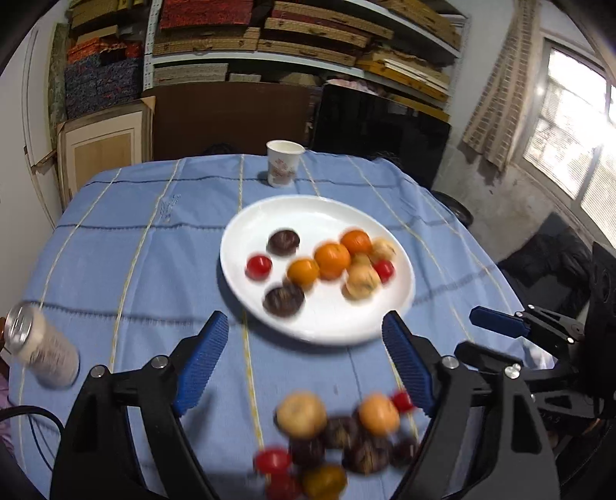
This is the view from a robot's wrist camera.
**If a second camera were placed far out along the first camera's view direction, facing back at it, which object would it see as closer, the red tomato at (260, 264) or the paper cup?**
the paper cup

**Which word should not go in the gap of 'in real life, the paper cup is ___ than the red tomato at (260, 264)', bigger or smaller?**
smaller

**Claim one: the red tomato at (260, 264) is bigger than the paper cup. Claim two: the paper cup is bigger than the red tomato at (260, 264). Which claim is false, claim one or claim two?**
claim one

